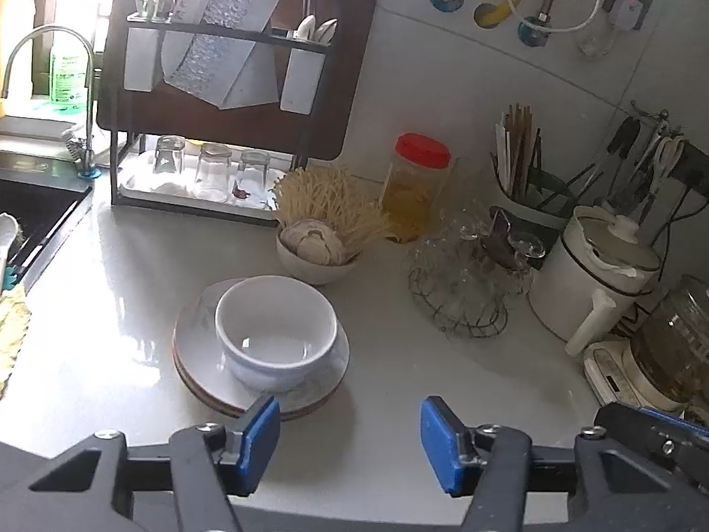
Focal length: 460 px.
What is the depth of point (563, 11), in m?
0.590
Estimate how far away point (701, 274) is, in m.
0.963
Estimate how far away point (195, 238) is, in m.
0.633
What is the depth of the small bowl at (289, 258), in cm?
59.4
